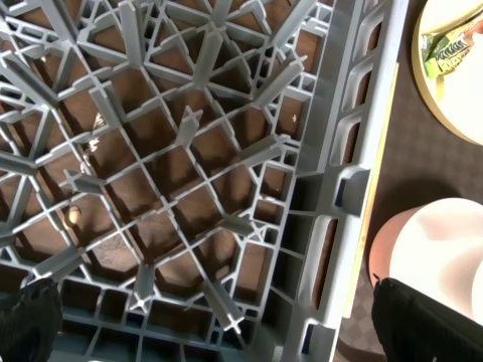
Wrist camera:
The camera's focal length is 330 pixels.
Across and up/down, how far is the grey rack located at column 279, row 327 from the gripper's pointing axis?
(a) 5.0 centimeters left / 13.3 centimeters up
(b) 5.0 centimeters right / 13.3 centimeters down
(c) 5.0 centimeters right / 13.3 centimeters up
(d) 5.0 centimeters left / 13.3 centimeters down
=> b
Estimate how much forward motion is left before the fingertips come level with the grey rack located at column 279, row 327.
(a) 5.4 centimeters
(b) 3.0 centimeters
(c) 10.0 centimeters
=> c
